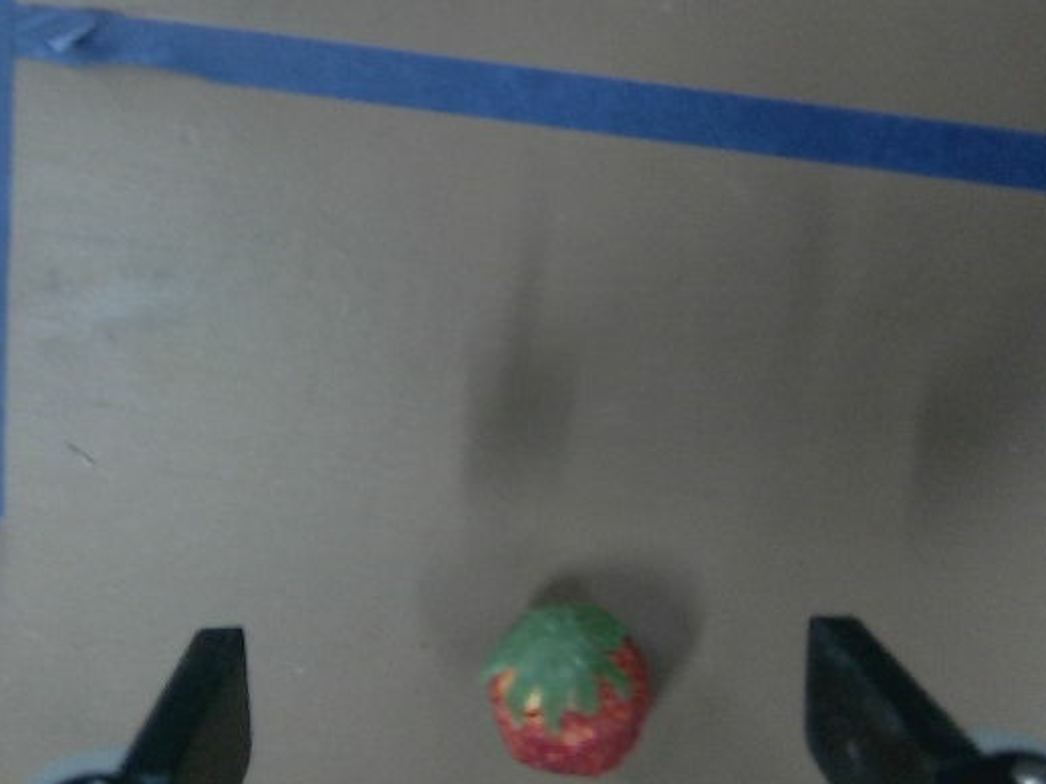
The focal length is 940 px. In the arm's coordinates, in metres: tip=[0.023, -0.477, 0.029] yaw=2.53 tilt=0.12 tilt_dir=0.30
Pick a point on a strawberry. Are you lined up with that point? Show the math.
Strawberry: at (565, 678)
Going straight down, the gripper lands at: (522, 557)
Offset right in the image ≈ 0.009 m
Offset up in the image ≈ -0.012 m
Image right, in the arm's axes = (cos(yaw), sin(yaw)) = (cos(2.53), sin(2.53)) = (-0.819, 0.574)
Image up, in the arm's axes = (-sin(yaw), cos(yaw)) = (-0.574, -0.819)
Move = offset right × image right + offset up × image up = 0.009 × (-0.819, 0.574) + (-0.012) × (-0.574, -0.819) = (0.000, 0.015) m
Target = tip + move = (0.023, -0.477) + (0.000, 0.015) = (0.023, -0.462) m
Length of the move = √(0.000² + 0.015²) = 0.015 m
Lined up (within 0.02 m)? 0.015 < 0.02, so yes
